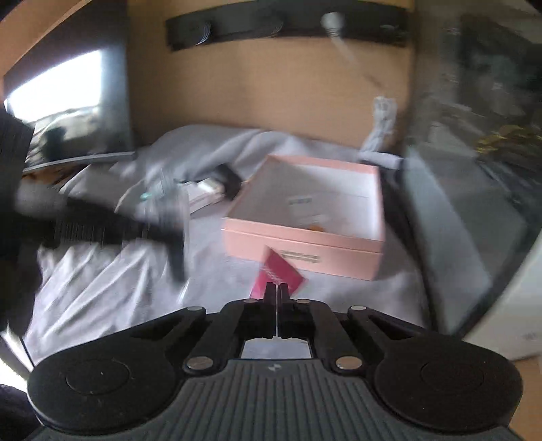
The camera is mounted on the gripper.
camera range to the surface at (331, 273): 12.5 inches
camera range to the surface at (490, 267): 5.7 inches
camera range to the surface at (351, 29): 13.3 inches
camera range to the surface at (80, 129): 17.8 inches
